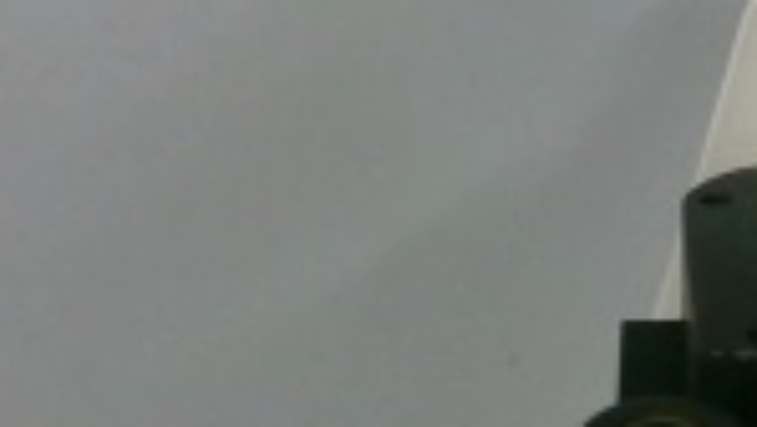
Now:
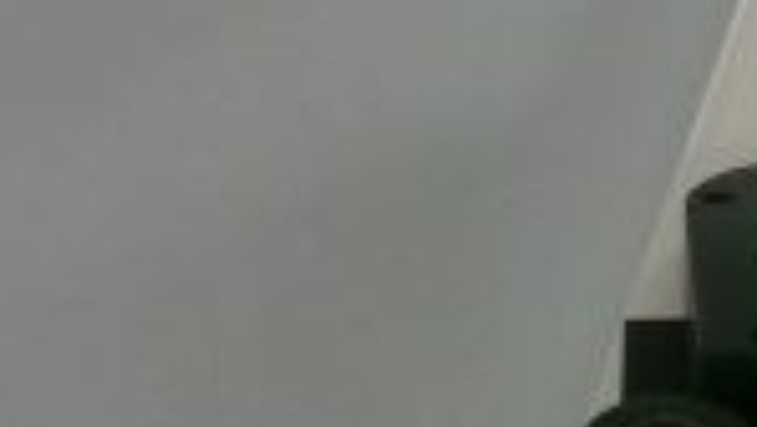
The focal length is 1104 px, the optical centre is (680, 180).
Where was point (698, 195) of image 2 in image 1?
on the gripper
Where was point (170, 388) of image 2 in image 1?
out of view
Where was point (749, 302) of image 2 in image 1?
on the gripper
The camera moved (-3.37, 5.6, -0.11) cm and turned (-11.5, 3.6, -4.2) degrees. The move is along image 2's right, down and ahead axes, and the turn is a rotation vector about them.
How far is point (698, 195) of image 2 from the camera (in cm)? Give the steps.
Match in image 1: it moves with the camera, so can't triangulate
Depth ≈ 9.8 cm
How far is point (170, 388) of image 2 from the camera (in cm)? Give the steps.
Match in image 1: out of view, so can't triangulate
Depth ≈ 14.1 cm
